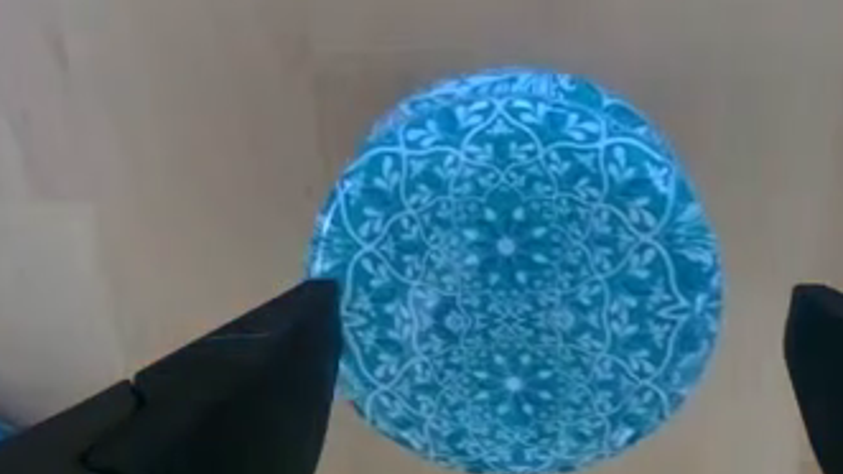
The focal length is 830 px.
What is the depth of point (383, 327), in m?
0.11
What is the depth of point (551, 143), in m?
0.11
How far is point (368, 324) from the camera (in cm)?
11.2
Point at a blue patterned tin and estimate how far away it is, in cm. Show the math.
Location: (515, 271)
Opposite edges: (465, 78), (567, 470)
Size in the image = √((567 - 465)² + (470 - 78)²) = 405 px
Real size ≈ 5.7 cm
Distance = focal length × real size / size in the image = 830 × 5.7 / 405 = 11.7 cm
